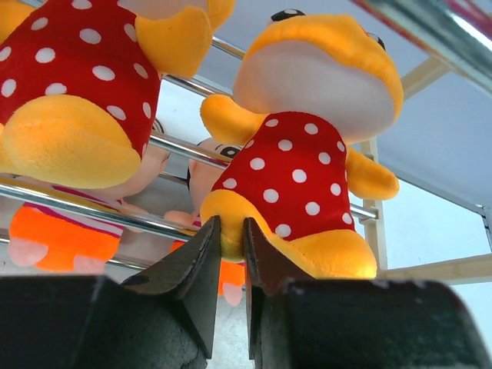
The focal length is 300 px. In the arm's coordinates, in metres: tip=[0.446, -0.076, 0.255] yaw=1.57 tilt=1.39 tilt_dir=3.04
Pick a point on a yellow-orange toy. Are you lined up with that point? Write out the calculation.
Yellow-orange toy: at (318, 90)
Going straight down, the gripper lands at: (233, 223)
Gap right in the picture ≈ 0.038 m
Gap up in the picture ≈ 0.080 m
Picture right, in the arm's axes = (cos(yaw), sin(yaw)) = (cos(1.57), sin(1.57)) = (0.001, 1.000)
Picture up, in the arm's axes = (-sin(yaw), cos(yaw)) = (-1.000, 0.001)
Move = gap right · picture right + gap up · picture up = 0.038 · (0.001, 1.000) + 0.080 · (-1.000, 0.001) = (-0.080, 0.038) m
Goal = tip + move = (0.446, -0.076) + (-0.080, 0.038) = (0.366, -0.038) m
Distance to move = √((-0.080)² + 0.038²) = 0.089 m
Lined up (within 0.02 m)? 0.089 ≥ 0.02, so no
